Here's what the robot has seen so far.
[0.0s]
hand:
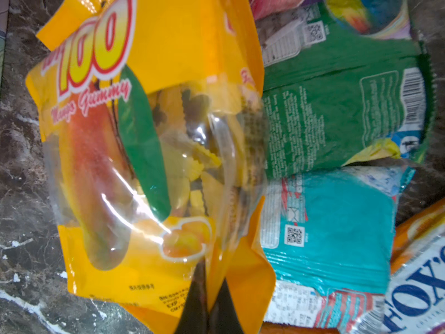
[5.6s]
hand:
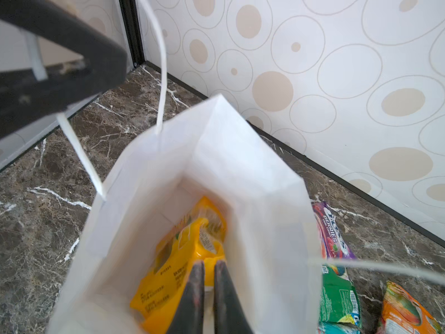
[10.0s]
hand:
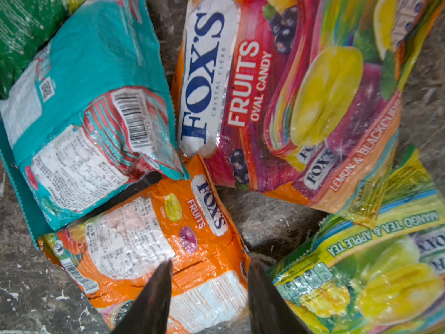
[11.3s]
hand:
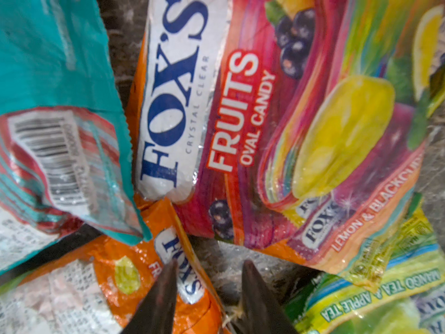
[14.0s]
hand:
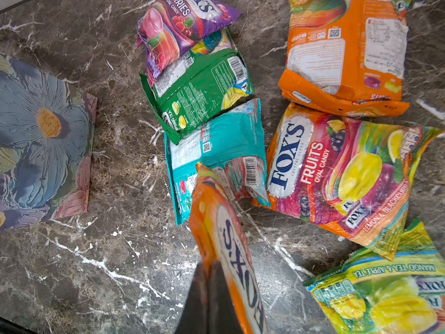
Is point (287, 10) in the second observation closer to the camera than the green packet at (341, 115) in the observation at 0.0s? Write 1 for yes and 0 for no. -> 0
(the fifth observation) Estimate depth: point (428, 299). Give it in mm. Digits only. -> 195
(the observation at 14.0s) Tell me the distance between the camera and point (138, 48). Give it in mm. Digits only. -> 326
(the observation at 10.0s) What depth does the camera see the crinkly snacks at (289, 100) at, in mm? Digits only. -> 111
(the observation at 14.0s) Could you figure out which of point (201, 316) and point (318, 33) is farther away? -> point (318, 33)
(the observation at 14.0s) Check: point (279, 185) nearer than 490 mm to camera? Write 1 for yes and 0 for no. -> 1
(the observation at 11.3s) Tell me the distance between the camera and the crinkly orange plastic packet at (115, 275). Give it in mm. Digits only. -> 88
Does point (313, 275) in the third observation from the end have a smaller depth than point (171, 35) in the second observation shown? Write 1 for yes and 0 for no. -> 1
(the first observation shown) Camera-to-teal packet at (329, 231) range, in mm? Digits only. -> 128
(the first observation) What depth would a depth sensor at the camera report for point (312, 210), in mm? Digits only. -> 131
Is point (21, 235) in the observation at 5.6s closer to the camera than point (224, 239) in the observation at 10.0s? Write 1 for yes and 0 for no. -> 0
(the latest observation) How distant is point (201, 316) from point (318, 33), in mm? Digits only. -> 266
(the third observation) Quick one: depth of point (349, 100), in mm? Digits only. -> 110
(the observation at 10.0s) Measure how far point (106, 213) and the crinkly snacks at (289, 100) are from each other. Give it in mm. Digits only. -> 147
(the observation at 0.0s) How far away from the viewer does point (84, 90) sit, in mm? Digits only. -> 79
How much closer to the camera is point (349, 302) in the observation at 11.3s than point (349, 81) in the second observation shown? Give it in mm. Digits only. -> 280
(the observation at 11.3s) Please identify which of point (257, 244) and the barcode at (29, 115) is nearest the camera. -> barcode at (29, 115)
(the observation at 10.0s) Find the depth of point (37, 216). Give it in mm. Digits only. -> 139
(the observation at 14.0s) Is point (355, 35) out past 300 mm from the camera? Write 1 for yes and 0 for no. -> 0
